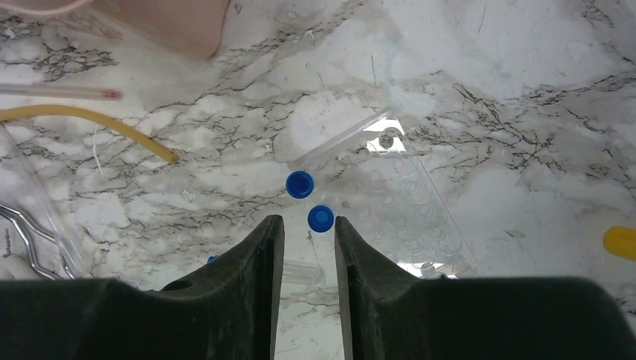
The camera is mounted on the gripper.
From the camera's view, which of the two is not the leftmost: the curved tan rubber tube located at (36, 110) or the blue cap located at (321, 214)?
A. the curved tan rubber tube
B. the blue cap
B
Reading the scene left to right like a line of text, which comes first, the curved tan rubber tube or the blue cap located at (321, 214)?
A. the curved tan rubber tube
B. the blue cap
A
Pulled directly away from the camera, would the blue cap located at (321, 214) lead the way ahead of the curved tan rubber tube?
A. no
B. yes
A
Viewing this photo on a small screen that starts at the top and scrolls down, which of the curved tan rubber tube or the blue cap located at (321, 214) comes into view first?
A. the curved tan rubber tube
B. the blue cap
A
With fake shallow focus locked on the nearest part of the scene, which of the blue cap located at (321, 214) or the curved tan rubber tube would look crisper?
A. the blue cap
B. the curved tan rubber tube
A
